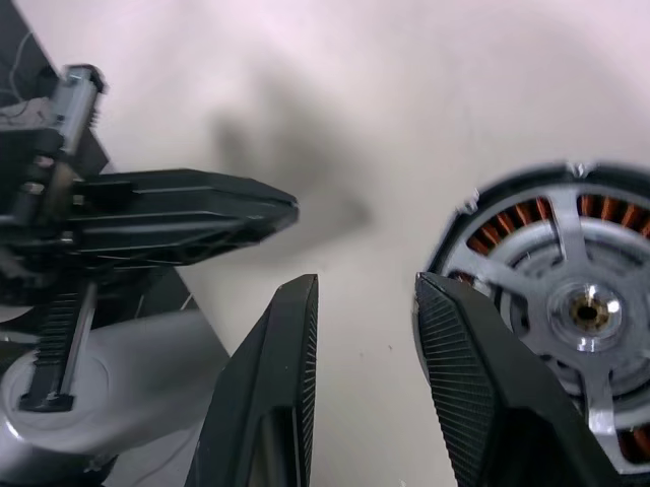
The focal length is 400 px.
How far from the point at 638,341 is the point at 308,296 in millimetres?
84

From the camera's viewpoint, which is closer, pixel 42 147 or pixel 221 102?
pixel 42 147

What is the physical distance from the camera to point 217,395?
6.3 cm

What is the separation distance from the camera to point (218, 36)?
21.5 cm

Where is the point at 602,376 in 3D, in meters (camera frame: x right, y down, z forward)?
(0.071, 0.034, 0.099)

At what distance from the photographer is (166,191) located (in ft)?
0.405

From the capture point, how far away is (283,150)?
0.609ft

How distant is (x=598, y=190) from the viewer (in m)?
0.106

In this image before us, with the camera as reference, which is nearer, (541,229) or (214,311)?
(541,229)

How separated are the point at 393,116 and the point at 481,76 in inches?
1.47

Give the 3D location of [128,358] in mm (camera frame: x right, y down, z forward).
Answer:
(-147, 89, 307)

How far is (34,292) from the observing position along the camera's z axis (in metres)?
0.131

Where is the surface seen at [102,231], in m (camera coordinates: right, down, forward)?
(-0.068, -0.004, 0.124)

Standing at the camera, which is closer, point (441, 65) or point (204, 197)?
point (204, 197)

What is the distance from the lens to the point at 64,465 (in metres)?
0.275

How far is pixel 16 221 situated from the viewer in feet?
0.361

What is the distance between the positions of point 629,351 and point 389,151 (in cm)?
10.5

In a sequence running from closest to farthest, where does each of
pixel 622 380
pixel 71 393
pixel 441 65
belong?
pixel 622 380
pixel 71 393
pixel 441 65

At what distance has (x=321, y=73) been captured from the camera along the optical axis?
0.617ft

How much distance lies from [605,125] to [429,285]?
0.321ft

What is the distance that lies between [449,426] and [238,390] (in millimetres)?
41

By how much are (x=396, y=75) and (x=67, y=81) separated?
0.128 meters

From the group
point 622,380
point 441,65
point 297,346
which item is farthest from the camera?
point 441,65
